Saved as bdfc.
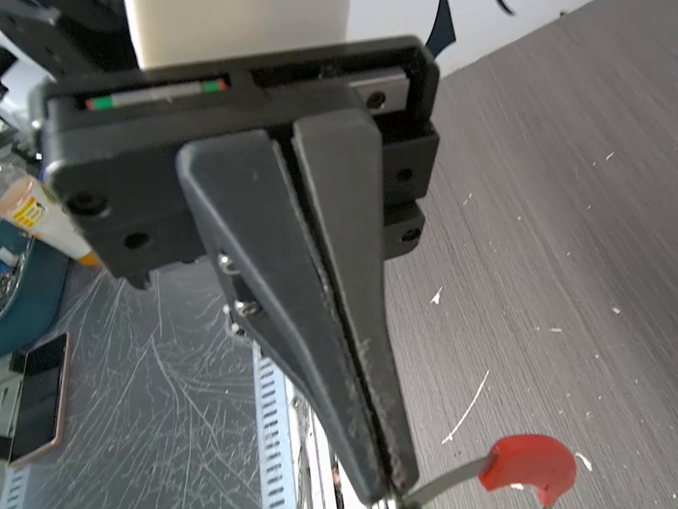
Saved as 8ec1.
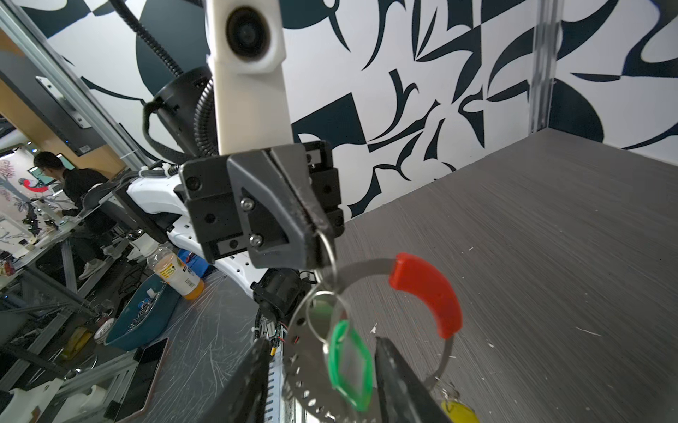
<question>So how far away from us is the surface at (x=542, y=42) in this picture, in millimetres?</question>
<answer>578mm</answer>
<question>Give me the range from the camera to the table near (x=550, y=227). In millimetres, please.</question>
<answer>441mm</answer>
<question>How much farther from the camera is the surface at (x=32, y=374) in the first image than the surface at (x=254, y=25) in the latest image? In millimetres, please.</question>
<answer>563mm</answer>
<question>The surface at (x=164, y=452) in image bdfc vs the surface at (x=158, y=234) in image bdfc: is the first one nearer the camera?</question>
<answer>no</answer>
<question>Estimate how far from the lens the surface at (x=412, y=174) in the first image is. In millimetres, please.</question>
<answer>147mm</answer>
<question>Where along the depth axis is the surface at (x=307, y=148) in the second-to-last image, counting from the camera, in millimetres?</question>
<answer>103mm</answer>
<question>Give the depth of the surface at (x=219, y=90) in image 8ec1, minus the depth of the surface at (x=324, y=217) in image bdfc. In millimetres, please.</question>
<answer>29mm</answer>
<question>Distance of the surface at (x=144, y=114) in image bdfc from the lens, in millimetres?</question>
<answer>105mm</answer>
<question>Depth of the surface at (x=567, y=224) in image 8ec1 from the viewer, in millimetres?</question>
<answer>431mm</answer>
